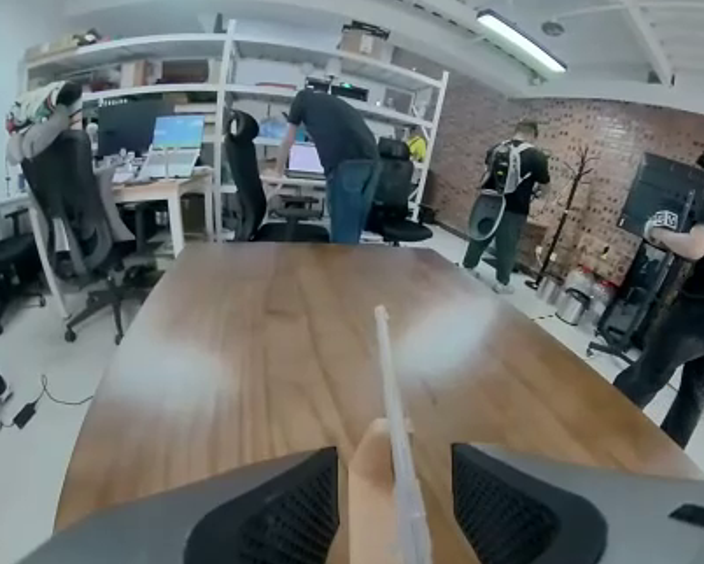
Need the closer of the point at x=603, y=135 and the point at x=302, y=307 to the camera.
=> point at x=302, y=307
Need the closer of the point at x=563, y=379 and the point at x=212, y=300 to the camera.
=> point at x=563, y=379
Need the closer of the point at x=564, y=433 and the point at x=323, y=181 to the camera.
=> point at x=564, y=433
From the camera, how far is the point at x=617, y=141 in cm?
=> 197.0
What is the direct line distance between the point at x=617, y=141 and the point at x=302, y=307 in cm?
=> 379.7
